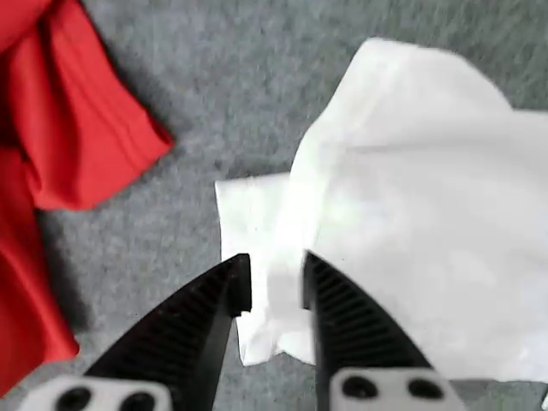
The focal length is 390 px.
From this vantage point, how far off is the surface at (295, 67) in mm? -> Approx. 157 millimeters
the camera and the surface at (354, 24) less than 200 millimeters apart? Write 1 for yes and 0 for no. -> 1
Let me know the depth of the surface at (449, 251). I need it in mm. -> Approx. 175 millimeters
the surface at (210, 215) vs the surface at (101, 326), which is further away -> The surface at (101, 326)
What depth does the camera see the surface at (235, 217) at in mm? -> Approx. 182 millimeters
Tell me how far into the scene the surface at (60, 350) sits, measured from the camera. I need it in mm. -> Approx. 198 millimeters
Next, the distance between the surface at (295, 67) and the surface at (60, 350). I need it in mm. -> Approx. 179 millimeters
